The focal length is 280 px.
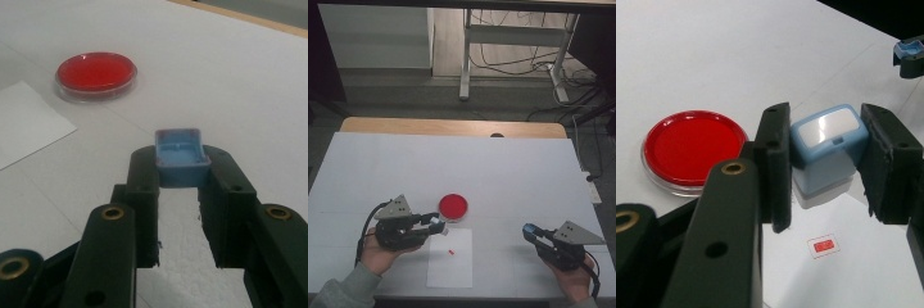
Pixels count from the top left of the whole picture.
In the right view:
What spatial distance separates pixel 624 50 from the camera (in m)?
0.32

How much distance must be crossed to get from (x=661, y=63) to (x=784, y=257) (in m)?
0.24

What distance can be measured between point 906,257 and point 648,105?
25.3cm

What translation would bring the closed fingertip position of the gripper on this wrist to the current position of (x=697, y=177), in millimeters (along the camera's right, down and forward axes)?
(-70, 22, 101)

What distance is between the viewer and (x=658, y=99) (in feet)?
0.90

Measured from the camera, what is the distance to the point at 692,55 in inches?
12.96

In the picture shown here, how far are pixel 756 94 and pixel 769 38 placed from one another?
12.5cm

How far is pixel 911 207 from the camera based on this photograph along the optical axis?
78mm

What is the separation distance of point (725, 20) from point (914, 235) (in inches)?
15.70

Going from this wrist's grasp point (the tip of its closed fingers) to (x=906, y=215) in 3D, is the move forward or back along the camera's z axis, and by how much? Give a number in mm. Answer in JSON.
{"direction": "back", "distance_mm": 23}

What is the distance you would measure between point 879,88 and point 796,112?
0.14m

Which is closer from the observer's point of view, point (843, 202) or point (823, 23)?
point (843, 202)

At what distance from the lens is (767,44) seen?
37.2cm

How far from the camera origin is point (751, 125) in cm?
26.9

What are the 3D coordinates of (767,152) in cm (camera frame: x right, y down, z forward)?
(-0.1, -0.1, 7.9)

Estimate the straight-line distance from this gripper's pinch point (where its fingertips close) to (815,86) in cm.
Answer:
23.6

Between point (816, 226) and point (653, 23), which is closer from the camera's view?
point (816, 226)

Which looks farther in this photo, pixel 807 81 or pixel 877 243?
pixel 807 81

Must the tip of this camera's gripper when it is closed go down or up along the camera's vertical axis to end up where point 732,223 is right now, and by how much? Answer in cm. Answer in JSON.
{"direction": "down", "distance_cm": 1.9}

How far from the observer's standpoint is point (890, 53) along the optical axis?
0.42 m

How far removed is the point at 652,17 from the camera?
37.0 centimetres

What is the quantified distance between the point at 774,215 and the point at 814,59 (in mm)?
321

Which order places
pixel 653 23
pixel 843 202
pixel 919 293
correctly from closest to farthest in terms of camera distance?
pixel 919 293
pixel 843 202
pixel 653 23

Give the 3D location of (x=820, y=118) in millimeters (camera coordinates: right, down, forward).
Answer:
(17, -12, 93)

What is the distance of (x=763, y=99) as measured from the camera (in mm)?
297

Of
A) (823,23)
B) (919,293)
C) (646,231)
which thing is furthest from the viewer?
(823,23)

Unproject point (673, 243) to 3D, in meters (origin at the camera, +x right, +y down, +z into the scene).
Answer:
(-0.022, 0.021, 0.068)
